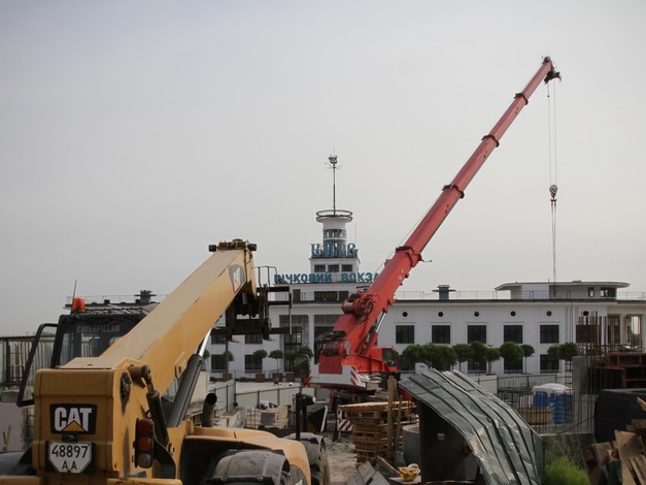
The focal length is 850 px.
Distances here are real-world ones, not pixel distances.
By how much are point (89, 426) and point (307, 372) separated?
3856 mm

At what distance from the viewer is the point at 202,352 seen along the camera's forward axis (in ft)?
29.9

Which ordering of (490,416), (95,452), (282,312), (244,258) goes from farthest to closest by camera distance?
(282,312), (490,416), (244,258), (95,452)

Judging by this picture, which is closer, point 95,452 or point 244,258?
point 95,452

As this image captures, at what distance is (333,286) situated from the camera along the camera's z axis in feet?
232

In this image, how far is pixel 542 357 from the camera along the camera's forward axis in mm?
65952

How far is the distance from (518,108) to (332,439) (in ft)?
52.3

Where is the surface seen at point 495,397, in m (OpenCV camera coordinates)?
(3.30, 2.98, 16.27)

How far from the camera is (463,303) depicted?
6732cm

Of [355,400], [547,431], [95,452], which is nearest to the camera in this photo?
[95,452]

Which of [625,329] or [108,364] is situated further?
[625,329]

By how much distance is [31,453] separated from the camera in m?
7.39

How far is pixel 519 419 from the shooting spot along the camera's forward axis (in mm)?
15041

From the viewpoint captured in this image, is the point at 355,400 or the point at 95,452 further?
the point at 355,400

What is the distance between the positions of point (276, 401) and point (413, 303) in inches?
1376

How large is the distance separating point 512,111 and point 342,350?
41.3ft

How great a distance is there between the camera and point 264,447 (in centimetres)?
920

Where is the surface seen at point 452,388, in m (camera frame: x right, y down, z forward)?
(2.39, 2.68, 15.60)

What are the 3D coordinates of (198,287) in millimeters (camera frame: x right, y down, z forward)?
(-1348, 485, 9133)

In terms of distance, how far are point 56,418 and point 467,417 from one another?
876 centimetres

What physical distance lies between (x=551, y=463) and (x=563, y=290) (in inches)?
2460

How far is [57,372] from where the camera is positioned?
6.75 metres

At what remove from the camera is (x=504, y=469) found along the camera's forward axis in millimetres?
13370
